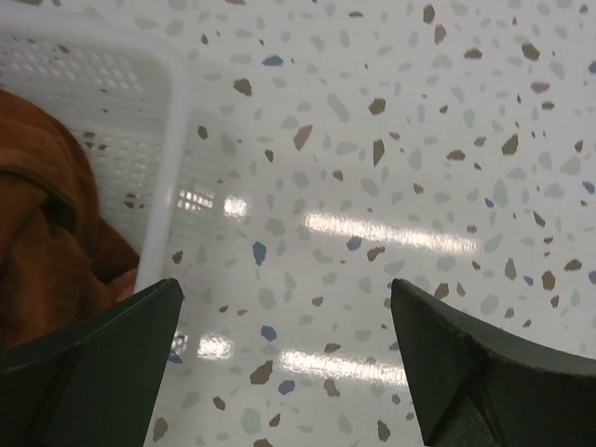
(1) the depth at the brown towel at pixel [46, 232]? In inches, please.
Solution: 7.9
(2) What's the camera's distance to point [462, 286]? In inches, please.
Solution: 13.6
(3) Point [99, 241] — depth? In inches, please.
Solution: 11.4
(4) distance point [99, 241] and the brown towel at pixel [46, 232]
In inches, please.
Solution: 3.6
(5) Measured from the camera, is point [372, 241] farther than point [463, 378]?
Solution: Yes.
(6) depth from camera for point [450, 164]
In inches, please.
Solution: 13.9
(7) Of point [229, 48] and point [33, 241], which one is farther from the camera?
Solution: point [229, 48]
(8) How far off is point [33, 241] from point [463, 378]? In inches, please.
Solution: 8.5
